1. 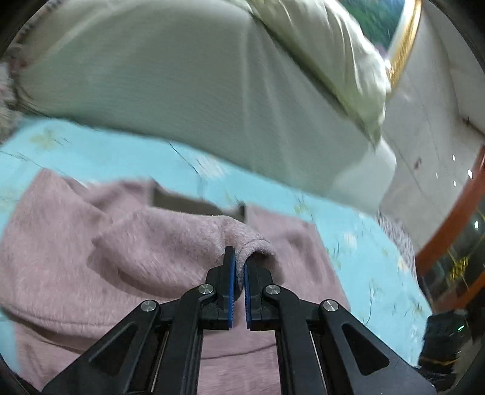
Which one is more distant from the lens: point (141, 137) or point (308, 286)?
point (141, 137)
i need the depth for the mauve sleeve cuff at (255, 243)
approximately 11.9 cm
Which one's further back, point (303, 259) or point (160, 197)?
point (303, 259)
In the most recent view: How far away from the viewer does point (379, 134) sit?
approximately 53.8 cm
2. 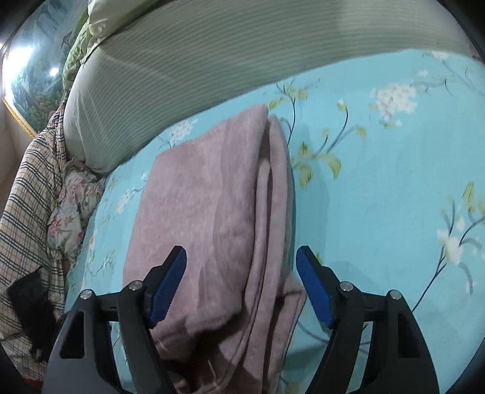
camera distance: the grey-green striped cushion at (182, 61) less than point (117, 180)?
yes
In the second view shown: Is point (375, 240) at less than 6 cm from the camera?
no
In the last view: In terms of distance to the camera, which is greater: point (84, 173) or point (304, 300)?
point (84, 173)
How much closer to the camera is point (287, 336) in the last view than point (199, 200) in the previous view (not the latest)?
20.2 cm
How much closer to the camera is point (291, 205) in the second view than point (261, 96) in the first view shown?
19.2 cm
